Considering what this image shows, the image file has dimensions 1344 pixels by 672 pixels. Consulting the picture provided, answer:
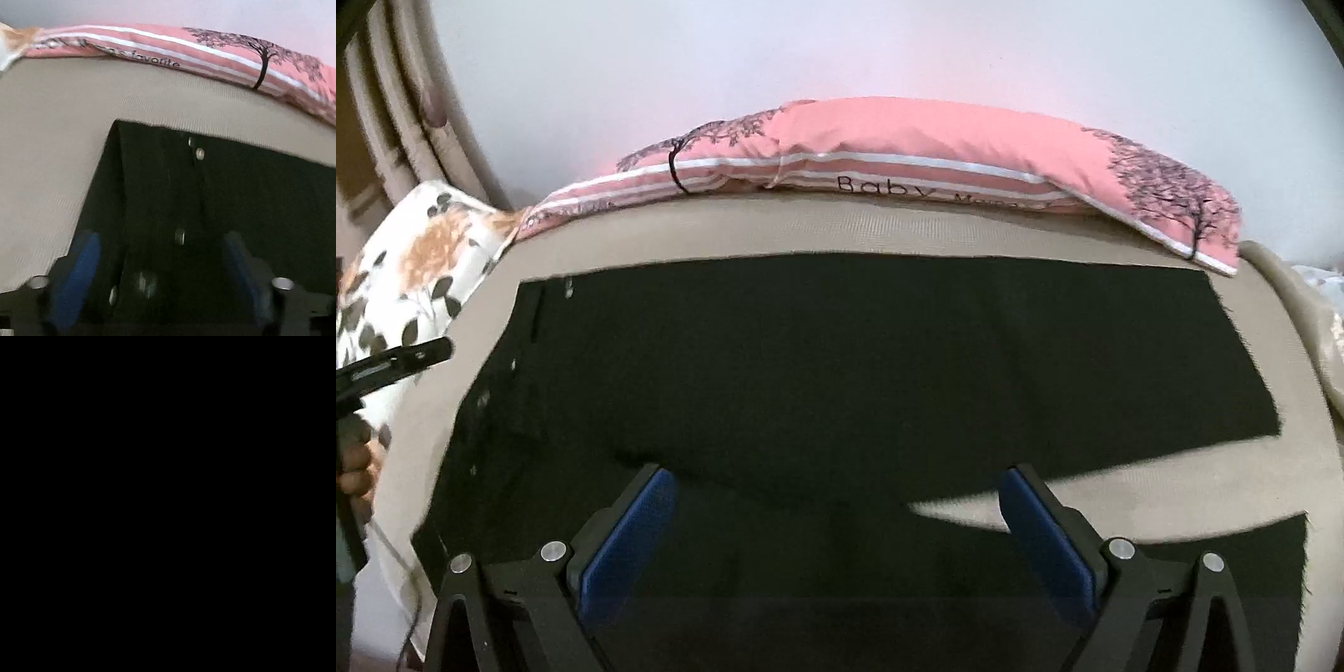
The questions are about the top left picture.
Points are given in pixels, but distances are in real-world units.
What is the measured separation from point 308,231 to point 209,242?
113mm

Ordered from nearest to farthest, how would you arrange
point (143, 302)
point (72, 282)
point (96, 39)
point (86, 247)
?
point (72, 282) < point (86, 247) < point (143, 302) < point (96, 39)

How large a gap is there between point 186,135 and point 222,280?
0.154 metres

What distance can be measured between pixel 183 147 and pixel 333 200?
0.645 feet

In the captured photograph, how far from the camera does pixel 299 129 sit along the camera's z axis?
0.336 m

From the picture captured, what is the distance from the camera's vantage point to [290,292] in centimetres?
6.7

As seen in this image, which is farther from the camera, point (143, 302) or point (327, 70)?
point (327, 70)

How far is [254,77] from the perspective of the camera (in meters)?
0.332

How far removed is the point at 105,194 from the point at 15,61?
301 mm

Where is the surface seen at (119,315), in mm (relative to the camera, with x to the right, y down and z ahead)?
(-34, 106, 150)

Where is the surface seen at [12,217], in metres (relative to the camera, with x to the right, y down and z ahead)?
(-0.140, 0.045, 0.185)

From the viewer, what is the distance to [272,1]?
0.383 meters

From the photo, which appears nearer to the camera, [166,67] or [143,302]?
[143,302]

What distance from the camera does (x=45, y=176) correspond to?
217mm

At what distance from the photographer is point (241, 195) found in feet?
0.752

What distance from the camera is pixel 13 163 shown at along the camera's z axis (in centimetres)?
21.7

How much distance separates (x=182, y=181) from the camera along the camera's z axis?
8.91 inches

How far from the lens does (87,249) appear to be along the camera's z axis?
3.78 inches

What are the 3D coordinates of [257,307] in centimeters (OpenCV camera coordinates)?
(3.0, 4.5, 6.7)

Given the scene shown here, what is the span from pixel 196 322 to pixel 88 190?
0.147 metres

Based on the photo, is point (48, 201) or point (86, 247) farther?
point (48, 201)

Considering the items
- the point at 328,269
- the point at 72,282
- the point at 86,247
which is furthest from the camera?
the point at 328,269

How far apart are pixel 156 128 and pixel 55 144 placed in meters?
0.110
